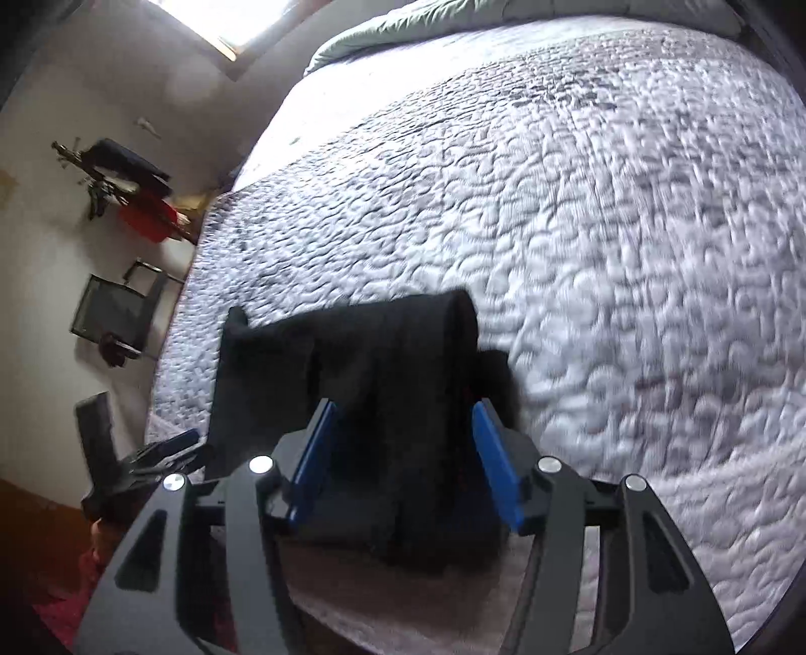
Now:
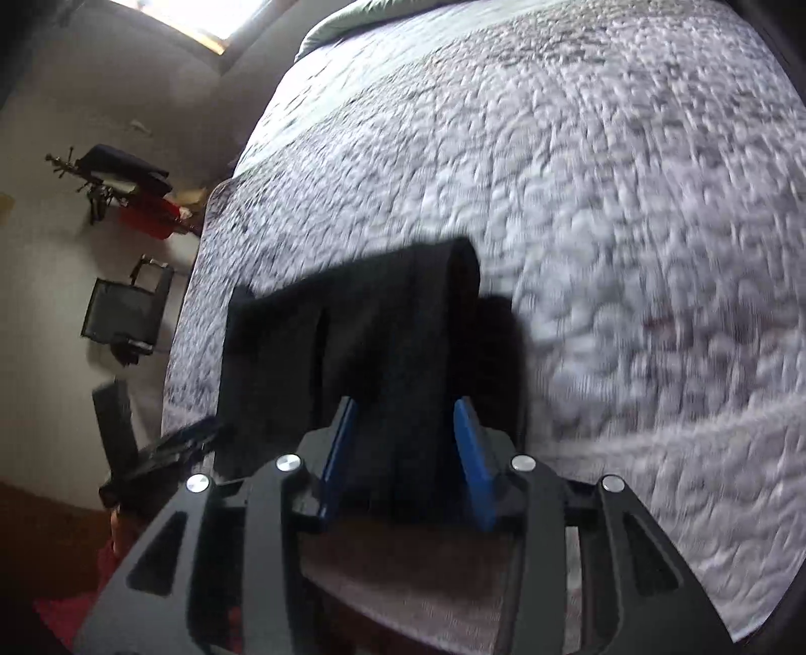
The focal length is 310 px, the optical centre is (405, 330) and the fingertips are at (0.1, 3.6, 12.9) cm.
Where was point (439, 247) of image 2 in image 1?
[438, 298]
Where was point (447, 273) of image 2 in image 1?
[446, 321]
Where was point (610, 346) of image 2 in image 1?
[602, 405]
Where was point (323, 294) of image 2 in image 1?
[318, 329]
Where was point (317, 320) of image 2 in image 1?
[310, 352]
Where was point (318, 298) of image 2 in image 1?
[313, 332]
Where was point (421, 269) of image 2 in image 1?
[420, 315]
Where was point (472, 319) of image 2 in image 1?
[470, 371]
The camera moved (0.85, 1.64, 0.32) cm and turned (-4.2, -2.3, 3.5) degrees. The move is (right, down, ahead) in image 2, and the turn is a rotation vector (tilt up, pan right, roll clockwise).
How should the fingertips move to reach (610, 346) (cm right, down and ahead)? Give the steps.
In image 1: (602, 405)
Lens distortion: too large to triangulate
Depth ≈ 14.5 cm
Right of the camera ≈ 11.5 cm
Down from the camera ≈ 0.9 cm
Offset = (right, down, depth) - fingertips = (11.5, 0.9, 14.5) - (0.1, 3.6, 12.9) = (11.4, -2.7, 1.6) cm
Is that point where the fingertips would close? no
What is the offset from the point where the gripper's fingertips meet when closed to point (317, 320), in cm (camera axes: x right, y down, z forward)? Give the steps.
In image 1: (310, 352)
Lens distortion: too large to triangulate
Depth ≈ 20.1 cm
Right of the camera ≈ -5.9 cm
Down from the camera ≈ -0.7 cm
Offset = (right, down, depth) - fingertips = (-5.9, -0.7, 20.1) - (0.1, 3.6, 12.9) = (-6.0, -4.3, 7.2) cm
Is that point where the fingertips would close? no
